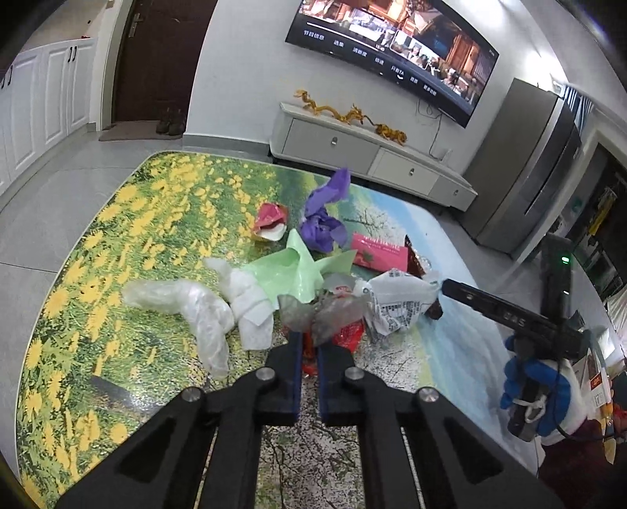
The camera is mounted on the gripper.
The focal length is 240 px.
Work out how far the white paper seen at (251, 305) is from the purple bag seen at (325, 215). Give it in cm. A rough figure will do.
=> That's roughly 13cm.
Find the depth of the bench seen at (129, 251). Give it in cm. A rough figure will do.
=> That's 19cm.
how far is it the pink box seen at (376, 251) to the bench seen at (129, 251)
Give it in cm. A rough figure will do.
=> My estimate is 26cm.
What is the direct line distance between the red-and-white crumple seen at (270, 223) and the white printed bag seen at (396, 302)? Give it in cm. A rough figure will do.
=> Roughly 15cm.
